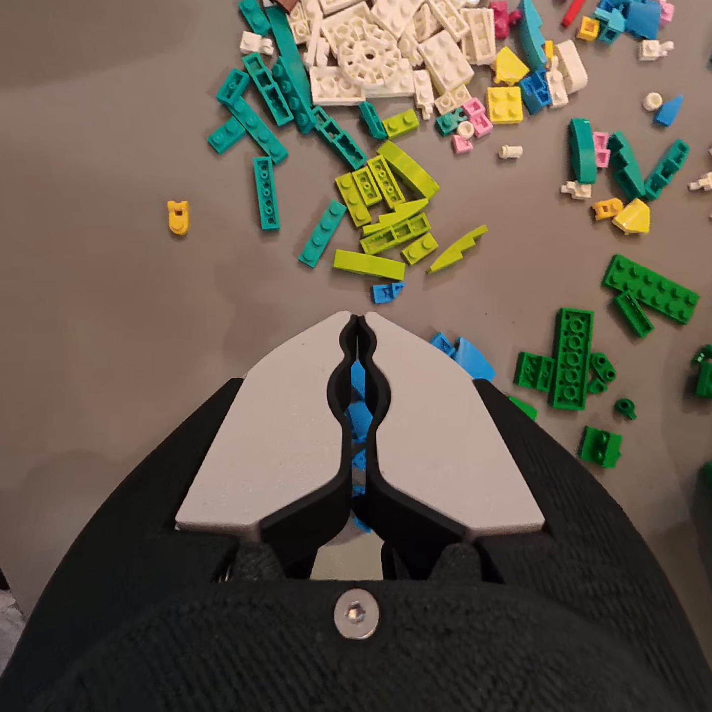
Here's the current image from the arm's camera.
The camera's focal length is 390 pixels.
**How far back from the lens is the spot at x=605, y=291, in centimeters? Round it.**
19

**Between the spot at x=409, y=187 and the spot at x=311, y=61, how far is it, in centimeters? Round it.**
7

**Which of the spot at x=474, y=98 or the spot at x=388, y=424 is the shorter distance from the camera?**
spot at x=388, y=424

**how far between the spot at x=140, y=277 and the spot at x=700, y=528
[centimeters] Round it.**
30

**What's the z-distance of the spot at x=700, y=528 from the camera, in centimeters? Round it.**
20

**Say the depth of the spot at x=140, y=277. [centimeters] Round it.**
17

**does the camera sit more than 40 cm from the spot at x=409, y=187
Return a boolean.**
false

